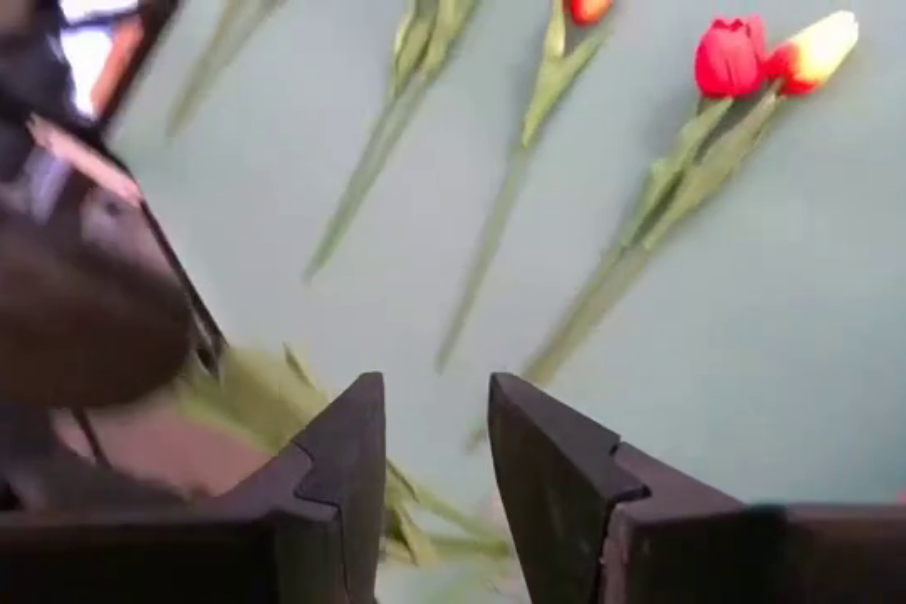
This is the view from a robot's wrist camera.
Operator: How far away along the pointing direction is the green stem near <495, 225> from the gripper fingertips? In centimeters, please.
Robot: 31.9
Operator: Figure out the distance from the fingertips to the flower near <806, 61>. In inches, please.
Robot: 12.7
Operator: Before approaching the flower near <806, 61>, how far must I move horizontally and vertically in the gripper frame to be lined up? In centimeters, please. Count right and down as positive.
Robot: [21.4, -7.6]
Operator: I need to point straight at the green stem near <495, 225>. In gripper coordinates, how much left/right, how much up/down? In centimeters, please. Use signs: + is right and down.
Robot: [6.5, 3.7]
